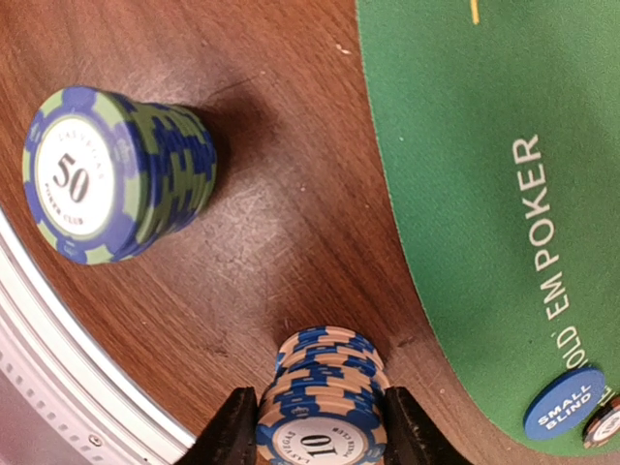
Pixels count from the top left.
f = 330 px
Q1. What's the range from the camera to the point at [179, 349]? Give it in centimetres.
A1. about 12.2cm

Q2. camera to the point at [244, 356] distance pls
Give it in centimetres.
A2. about 11.9cm

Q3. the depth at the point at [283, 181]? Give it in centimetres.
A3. about 9.9cm

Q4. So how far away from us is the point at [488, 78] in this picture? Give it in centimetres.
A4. about 8.2cm

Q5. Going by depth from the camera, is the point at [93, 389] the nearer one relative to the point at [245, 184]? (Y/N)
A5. N

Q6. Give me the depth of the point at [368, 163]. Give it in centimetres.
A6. about 9.5cm

